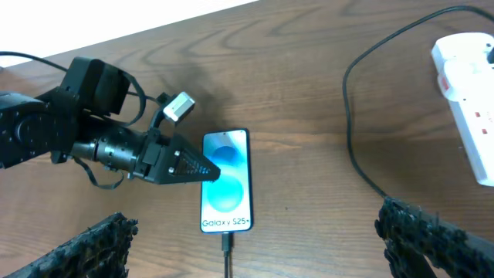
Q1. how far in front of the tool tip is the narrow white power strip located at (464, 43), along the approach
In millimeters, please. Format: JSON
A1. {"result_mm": 288}

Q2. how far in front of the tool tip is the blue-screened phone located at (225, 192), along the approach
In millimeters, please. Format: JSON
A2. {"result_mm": 233}

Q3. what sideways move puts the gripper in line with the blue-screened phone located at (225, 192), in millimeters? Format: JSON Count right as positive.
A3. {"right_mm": -30}

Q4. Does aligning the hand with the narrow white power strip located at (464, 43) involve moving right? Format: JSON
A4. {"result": true}

